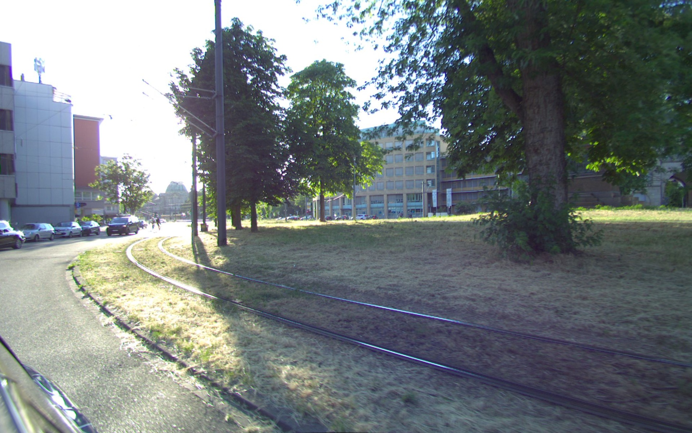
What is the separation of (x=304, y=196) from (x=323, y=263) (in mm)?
14348

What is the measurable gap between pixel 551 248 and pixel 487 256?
1.49m

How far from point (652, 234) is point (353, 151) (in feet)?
83.1

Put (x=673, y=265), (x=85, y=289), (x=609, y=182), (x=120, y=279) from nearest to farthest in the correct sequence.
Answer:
1. (x=673, y=265)
2. (x=85, y=289)
3. (x=120, y=279)
4. (x=609, y=182)

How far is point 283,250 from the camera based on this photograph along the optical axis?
13.1 meters

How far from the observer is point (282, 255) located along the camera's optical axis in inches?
469

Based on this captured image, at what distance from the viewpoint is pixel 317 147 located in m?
23.9

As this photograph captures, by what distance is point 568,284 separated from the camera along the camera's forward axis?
19.7 feet

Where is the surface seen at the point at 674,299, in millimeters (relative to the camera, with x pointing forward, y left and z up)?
(4977, -4616, -1129)

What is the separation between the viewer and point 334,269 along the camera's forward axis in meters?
9.14

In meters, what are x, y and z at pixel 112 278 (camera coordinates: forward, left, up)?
(9.44, 6.00, -1.61)

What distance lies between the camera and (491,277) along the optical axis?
692 centimetres

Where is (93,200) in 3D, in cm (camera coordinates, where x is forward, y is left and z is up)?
(7576, 5211, 297)

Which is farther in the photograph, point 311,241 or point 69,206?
point 69,206

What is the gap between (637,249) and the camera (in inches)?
349

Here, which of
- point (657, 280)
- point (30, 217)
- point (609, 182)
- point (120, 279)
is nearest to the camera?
point (657, 280)

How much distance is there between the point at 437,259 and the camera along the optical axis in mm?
9301

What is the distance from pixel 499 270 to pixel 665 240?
6641 mm

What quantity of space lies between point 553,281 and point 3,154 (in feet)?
142

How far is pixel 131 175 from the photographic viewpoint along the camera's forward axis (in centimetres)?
6973

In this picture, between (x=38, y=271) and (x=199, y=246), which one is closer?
(x=38, y=271)

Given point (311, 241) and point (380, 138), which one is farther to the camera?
point (311, 241)

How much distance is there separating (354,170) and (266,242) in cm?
1630
